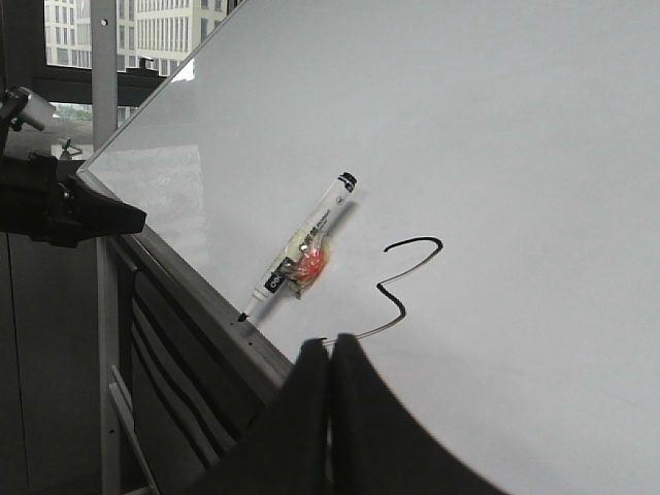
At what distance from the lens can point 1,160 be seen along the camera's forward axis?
0.379 meters

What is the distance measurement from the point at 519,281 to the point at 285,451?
24.2cm

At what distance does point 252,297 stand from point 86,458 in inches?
38.24

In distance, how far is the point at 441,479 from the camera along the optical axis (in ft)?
0.205

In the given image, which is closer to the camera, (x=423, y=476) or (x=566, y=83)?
(x=423, y=476)

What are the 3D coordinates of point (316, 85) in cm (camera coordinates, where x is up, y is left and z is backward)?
(16.5, 1.9, -55.2)

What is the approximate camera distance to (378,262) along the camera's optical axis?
351 millimetres

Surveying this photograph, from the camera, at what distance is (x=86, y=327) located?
1.003m

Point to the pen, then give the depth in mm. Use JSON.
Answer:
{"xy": [321, 216], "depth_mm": 378}

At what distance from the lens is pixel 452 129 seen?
0.388 m

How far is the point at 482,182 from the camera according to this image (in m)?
0.341

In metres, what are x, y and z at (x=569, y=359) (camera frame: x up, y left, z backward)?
(-0.059, -0.114, -0.247)

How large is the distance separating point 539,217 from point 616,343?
0.088 m

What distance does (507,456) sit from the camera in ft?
0.780

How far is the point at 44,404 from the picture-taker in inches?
40.29

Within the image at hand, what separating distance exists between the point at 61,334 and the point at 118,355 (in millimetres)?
141

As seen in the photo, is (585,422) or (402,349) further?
(402,349)

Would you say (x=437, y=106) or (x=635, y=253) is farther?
(x=437, y=106)
